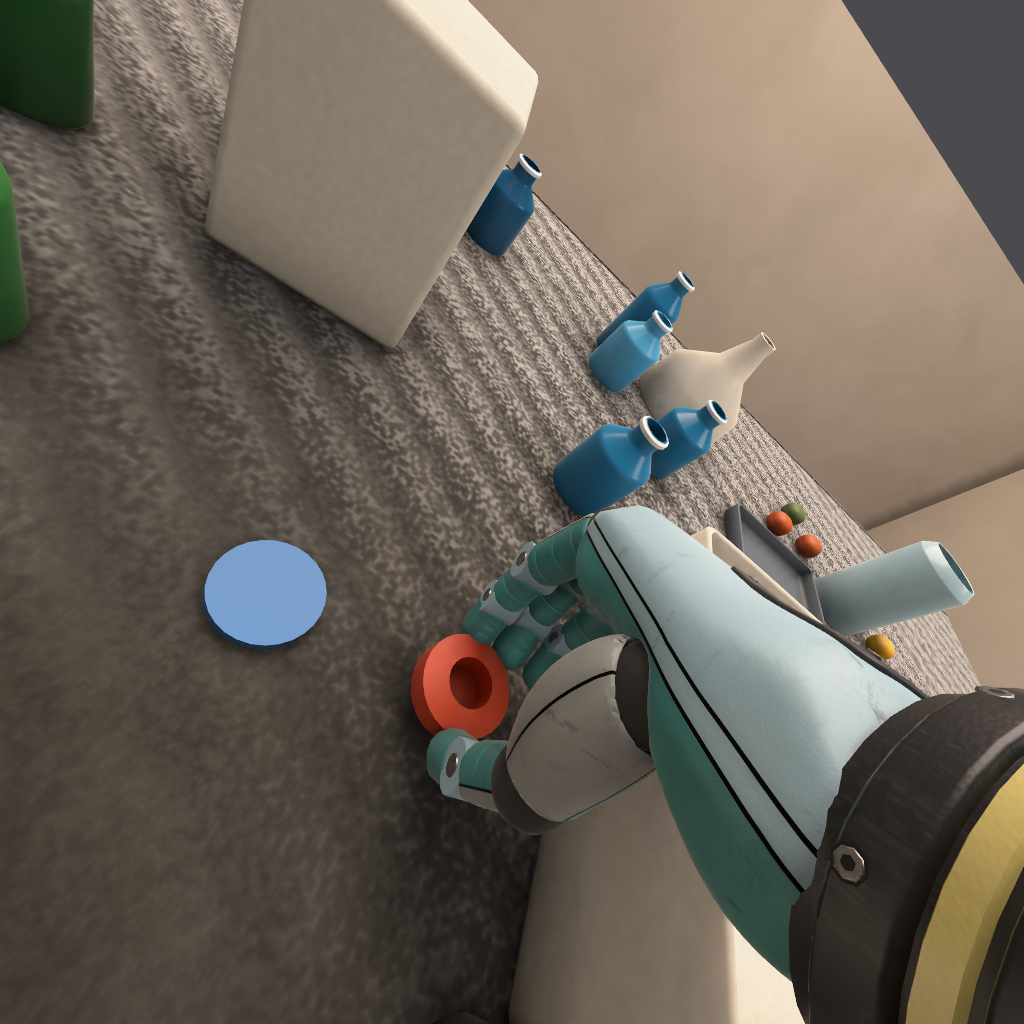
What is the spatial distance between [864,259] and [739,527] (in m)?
1.830

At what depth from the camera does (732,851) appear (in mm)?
65

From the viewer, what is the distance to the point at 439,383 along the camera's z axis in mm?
303

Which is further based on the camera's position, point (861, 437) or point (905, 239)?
point (861, 437)

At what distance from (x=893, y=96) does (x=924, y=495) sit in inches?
64.23

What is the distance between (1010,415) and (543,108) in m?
2.162

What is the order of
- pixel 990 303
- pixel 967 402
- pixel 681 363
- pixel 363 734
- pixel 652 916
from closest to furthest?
pixel 652 916
pixel 363 734
pixel 681 363
pixel 990 303
pixel 967 402

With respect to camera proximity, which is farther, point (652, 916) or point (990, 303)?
point (990, 303)

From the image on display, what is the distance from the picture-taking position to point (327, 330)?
0.871 ft

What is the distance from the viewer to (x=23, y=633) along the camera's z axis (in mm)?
135

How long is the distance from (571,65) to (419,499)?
6.328 feet

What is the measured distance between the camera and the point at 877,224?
157.6cm

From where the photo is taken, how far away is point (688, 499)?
0.447 m

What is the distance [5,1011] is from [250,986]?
52 millimetres

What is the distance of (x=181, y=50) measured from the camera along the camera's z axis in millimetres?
305

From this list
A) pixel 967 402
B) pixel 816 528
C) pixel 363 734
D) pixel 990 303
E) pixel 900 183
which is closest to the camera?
pixel 363 734

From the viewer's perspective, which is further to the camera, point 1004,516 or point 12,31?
point 1004,516

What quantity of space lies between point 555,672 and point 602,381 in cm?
38.5

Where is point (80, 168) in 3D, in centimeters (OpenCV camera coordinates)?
(-20.4, -16.2, 21.9)

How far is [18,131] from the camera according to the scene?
0.209 m

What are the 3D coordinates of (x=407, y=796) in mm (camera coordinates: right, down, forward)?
(-40, 108, 176)

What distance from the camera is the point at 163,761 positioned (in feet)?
0.461

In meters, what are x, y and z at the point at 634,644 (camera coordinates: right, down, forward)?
(0.026, 0.028, 0.099)
